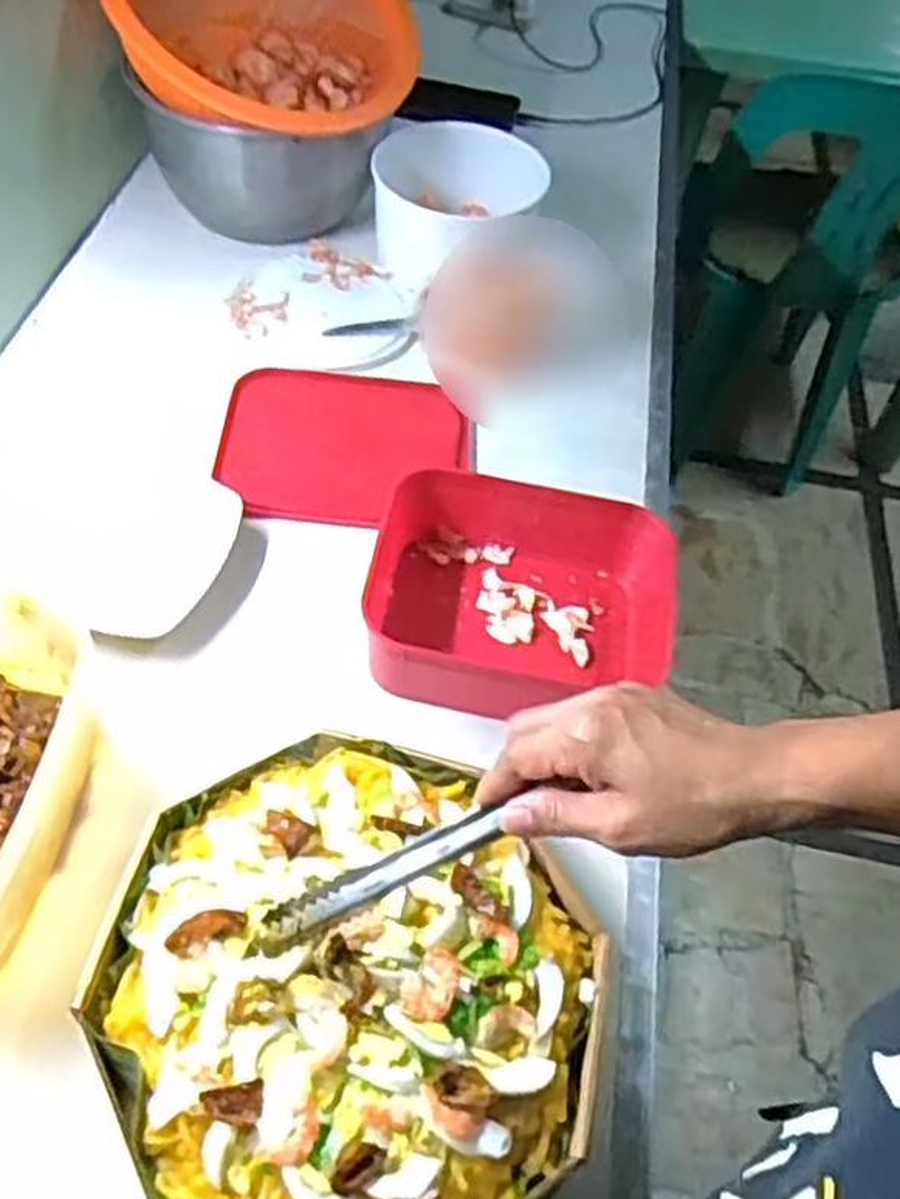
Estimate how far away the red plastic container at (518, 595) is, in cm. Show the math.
Edge pixels: (361, 600), (677, 600)
Physical size ~ 21.6 cm
Apparent size = 677 - 361 = 316 px
Focal length ~ 990 px
Depth = focal length * physical size / apparent size = 990 * 21.6 / 316 = 67.7 cm
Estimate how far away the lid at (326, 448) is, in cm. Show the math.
Edge pixels: (219, 439), (470, 464)
Physical size ~ 20.5 cm
Apparent size = sqrt((470 - 219)**2 + (464 - 439)**2) = 252 px
Depth = focal length * physical size / apparent size = 990 * 20.5 / 252 = 80.5 cm
